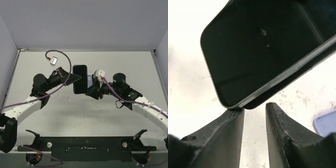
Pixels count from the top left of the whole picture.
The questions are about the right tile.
### If I drew a straight line from the surface at (x=260, y=81) to the surface at (x=283, y=146), how long would it be? Answer in metres.
0.045 m

### Is the surface at (x=283, y=146) in front of the surface at (x=283, y=74), as seen from the camera? Reply YES or NO.
YES

### What distance is the surface at (x=176, y=76) from the camera at? Answer in metres.
0.434 m

### Who's closer to the camera, the surface at (x=236, y=43) or the surface at (x=171, y=3)?
the surface at (x=236, y=43)

### How far is the surface at (x=176, y=76) from the surface at (x=236, y=43)? Answer in metres.
0.366 m

### What depth would a depth sensor at the camera report for the surface at (x=252, y=19)? Answer in metres.
0.108 m

### Now find how far the surface at (x=252, y=19) is from the surface at (x=283, y=74). Answer in metres.
0.041 m

### Where along the depth axis is the surface at (x=260, y=81), counting from the camera? Answer in metres.
0.100 m

